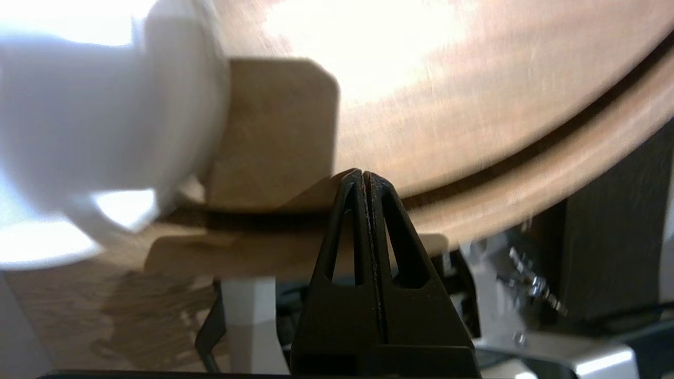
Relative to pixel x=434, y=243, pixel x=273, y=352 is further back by 40.3 centimetres.
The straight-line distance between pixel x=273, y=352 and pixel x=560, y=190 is 51.3 centimetres.
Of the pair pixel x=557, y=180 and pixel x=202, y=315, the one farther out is pixel x=202, y=315.
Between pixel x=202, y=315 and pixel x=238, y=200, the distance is 79.2 centimetres.
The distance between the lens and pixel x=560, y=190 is 13.3 centimetres.
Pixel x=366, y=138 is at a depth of 12.9 centimetres.
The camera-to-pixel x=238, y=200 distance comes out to 13.3 centimetres.
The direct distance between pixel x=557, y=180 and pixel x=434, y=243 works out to 5.3 centimetres.
